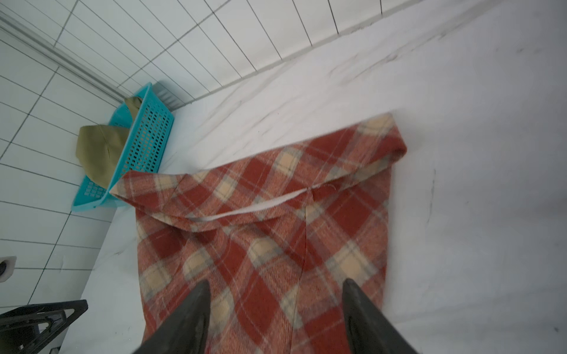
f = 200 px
How far does the arm still need to advance before the fingertips are even with the plaid cloth at (276,257) in metres? Number only. 0.133
